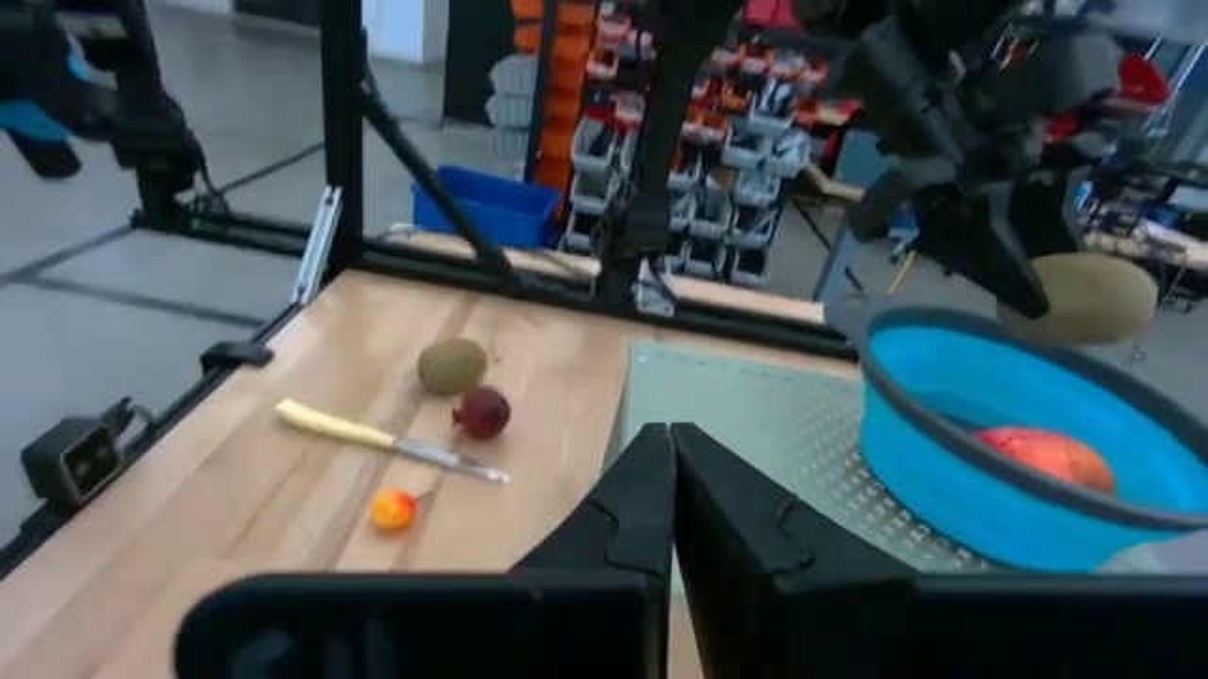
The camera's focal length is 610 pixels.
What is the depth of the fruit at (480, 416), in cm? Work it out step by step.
True span ~ 4.8 cm
Endpoints: (470, 435), (496, 389)
Apparent span = sqrt((496 - 470)**2 + (435 - 389)**2) = 53 px
Depth = focal length * true span / apparent span = 610 * 4.8 / 53 = 55.2 cm
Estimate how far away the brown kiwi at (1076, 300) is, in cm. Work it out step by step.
True span ~ 5.1 cm
Endpoints: (1076, 253), (1076, 344)
Apparent span = 344 - 253 = 91 px
Depth = focal length * true span / apparent span = 610 * 5.1 / 91 = 34.2 cm
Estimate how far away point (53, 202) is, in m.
2.553
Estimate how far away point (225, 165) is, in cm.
279.6
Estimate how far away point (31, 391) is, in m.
1.610
